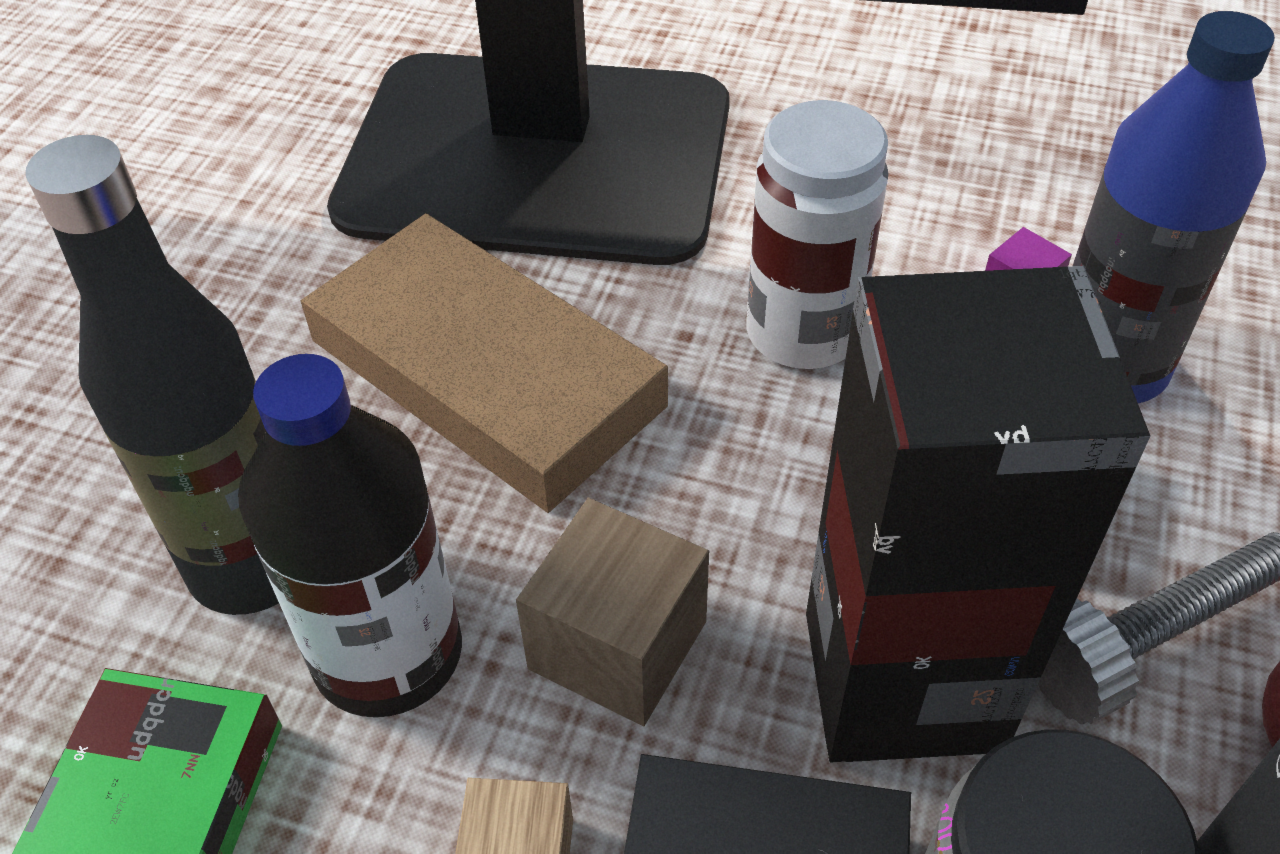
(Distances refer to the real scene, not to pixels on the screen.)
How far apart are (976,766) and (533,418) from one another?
0.275 meters

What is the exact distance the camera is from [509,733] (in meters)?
0.543

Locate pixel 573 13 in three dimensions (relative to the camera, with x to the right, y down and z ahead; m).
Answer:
(-0.036, -0.225, 0.707)

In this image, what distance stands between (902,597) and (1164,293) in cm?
24.7

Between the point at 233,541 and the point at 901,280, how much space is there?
0.298m

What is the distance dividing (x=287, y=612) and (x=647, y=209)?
335mm

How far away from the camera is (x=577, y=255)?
0.721m

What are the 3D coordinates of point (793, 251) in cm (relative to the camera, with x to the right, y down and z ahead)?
(7.1, -8.2, 60.3)

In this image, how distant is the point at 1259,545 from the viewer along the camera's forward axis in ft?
1.833

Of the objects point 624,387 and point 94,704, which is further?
point 624,387

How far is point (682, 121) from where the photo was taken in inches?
30.92

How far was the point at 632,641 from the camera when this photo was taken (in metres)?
0.504

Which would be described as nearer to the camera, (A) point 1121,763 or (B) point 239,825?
(A) point 1121,763

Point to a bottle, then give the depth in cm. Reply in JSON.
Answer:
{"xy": [1177, 198], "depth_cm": 55.0}

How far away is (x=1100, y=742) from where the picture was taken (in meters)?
0.419

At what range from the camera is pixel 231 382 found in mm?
491

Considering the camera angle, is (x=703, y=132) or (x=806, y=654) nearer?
(x=806, y=654)

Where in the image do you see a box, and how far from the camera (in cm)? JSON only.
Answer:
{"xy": [962, 503], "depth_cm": 39.4}

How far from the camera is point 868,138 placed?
0.583 m
